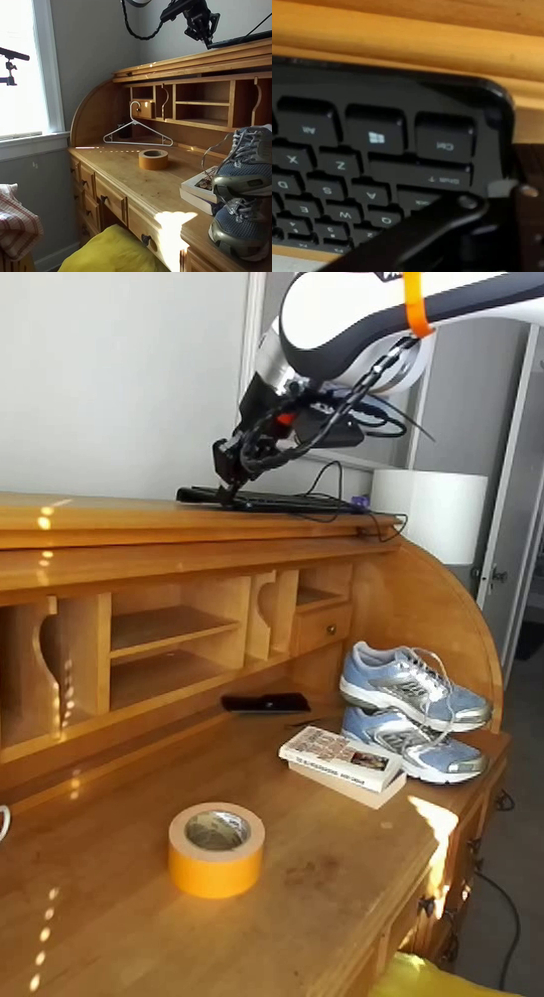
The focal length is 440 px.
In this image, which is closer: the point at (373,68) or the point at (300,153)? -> point at (373,68)
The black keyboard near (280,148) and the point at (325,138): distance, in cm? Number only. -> 2.1
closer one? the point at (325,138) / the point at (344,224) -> point at (325,138)
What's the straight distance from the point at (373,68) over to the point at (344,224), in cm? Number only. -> 9.2
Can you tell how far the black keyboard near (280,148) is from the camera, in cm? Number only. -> 17.2
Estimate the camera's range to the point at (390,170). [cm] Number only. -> 17.0
